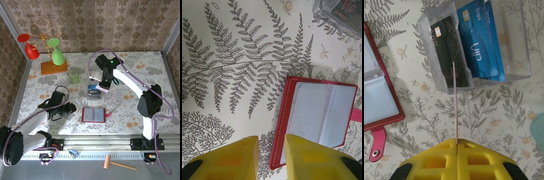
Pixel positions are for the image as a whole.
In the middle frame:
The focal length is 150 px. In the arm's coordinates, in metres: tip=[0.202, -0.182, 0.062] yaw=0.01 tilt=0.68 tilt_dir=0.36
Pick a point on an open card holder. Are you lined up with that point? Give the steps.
Open card holder: at (318, 113)
Where the gripper would land if it went straight down: (237, 116)
Gap right in the picture ~ 0.102 m
Gap up in the picture ~ -0.022 m
Picture right, in the arm's axes = (cos(yaw), sin(yaw)) = (cos(0.01), sin(0.01)) = (1.000, 0.010)
Picture up, in the arm's axes = (-sin(yaw), cos(yaw)) = (-0.010, 1.000)
Move = gap right * picture right + gap up * picture up = 0.102 * (1.000, 0.010) + (-0.022) * (-0.010, 1.000) = (0.102, -0.021) m
New position = tip + move = (0.202, -0.182) + (0.102, -0.021) = (0.304, -0.203) m
Distance to move = sqrt(0.102**2 + (-0.021)**2) = 0.104 m
Lined up (within 0.02 m)? 0.104 >= 0.02, so no
